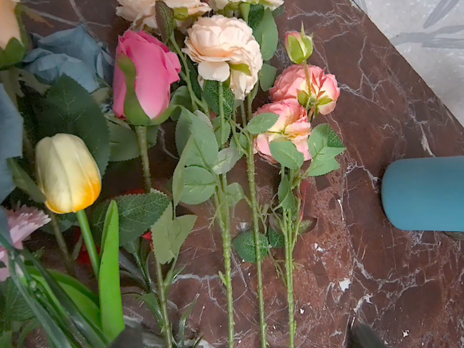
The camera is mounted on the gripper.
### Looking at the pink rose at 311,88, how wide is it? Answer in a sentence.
The true width of the pink rose at 311,88 is 1.6 in.

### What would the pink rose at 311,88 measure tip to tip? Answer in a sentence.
Judging from the image, the pink rose at 311,88 is about 2.8 in long.

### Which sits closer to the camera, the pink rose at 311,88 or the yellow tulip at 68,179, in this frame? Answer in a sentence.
Out of the pink rose at 311,88 and the yellow tulip at 68,179, closest to the camera is the yellow tulip.

